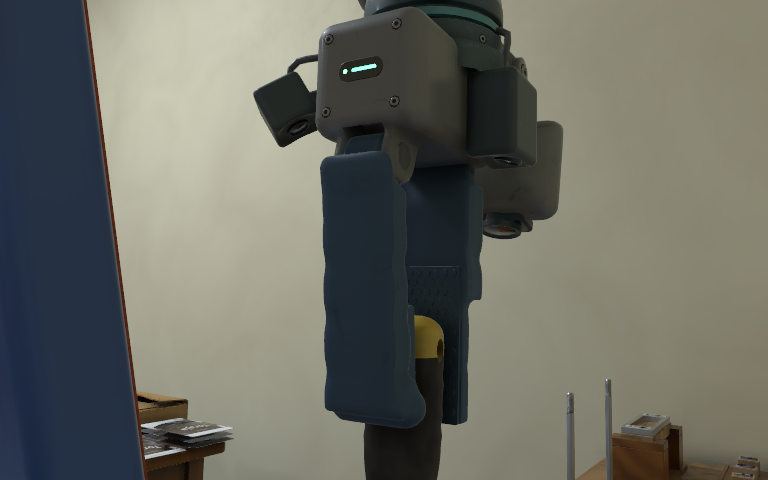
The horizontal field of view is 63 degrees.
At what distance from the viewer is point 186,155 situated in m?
2.005

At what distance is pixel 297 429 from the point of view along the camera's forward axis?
164.6cm

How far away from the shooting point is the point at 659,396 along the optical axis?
1.171 metres

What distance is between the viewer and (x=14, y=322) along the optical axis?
0.095 m

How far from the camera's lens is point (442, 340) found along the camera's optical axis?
0.257 m

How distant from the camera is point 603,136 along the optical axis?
50.16 inches

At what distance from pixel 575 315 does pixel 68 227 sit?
126.1cm

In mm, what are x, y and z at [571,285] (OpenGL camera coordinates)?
(385, -93, -1282)

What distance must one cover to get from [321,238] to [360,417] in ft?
4.724

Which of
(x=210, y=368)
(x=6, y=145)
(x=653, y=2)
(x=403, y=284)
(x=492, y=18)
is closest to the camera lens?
(x=6, y=145)

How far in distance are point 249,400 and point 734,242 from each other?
126.8 cm

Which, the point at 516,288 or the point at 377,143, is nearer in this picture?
the point at 377,143

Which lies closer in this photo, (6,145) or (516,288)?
(6,145)

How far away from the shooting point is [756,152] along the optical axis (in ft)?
3.676

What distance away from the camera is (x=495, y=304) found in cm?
137.0

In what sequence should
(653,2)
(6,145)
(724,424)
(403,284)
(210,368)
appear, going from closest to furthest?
(6,145) < (403,284) < (724,424) < (653,2) < (210,368)

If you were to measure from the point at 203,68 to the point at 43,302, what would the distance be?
2.051 metres

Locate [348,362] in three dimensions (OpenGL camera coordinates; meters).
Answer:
(-0.013, -0.045, -0.228)

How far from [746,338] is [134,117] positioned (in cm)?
195.2

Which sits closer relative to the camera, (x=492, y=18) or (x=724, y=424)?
(x=492, y=18)

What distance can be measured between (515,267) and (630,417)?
372 millimetres

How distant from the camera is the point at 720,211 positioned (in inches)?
45.02

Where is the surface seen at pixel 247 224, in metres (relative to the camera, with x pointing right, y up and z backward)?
(-0.398, 0.045, -1.821)
